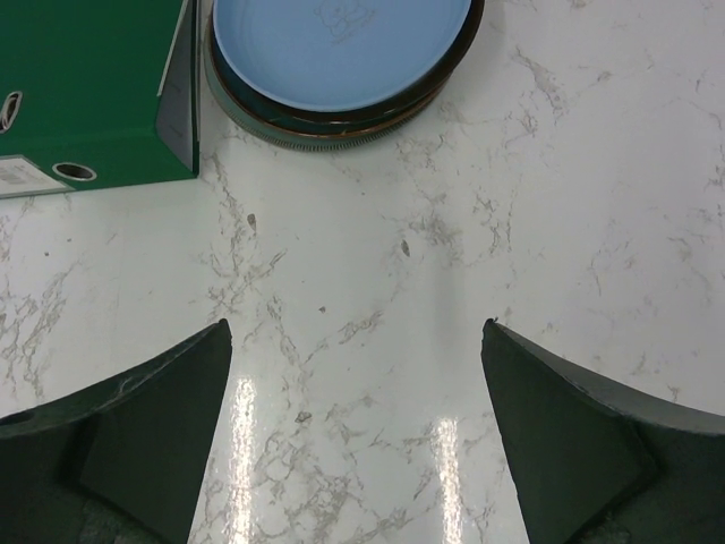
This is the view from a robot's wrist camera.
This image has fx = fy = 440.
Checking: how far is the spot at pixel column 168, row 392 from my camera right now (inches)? 4.0 inches.
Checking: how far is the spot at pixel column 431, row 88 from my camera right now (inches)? 12.3 inches.
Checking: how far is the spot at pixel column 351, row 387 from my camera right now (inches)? 13.1 inches.
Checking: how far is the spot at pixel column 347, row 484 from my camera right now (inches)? 12.6 inches.
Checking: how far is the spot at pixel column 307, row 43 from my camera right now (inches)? 13.6 inches.
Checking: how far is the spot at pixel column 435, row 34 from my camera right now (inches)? 12.5 inches.
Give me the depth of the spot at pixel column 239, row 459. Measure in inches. 13.0 inches.
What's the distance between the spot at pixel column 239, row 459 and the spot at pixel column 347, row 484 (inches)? 3.3 inches.
